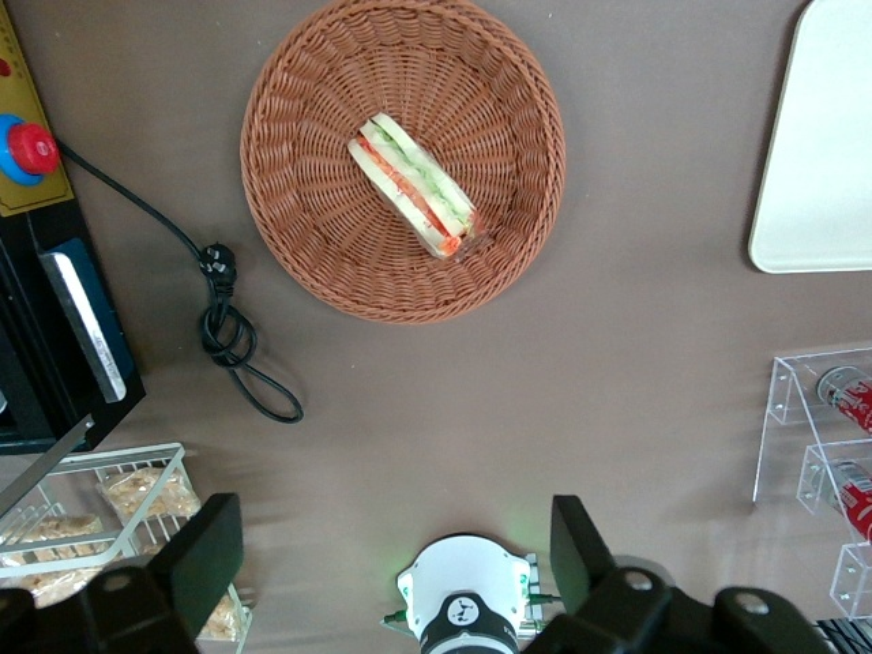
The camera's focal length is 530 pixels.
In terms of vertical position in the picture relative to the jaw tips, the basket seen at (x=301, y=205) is further up.
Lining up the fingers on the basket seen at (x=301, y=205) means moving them 12 cm to the left and 12 cm up.
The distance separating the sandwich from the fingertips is 33 cm.
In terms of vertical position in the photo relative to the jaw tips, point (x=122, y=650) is further down.
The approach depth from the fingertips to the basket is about 39 cm.
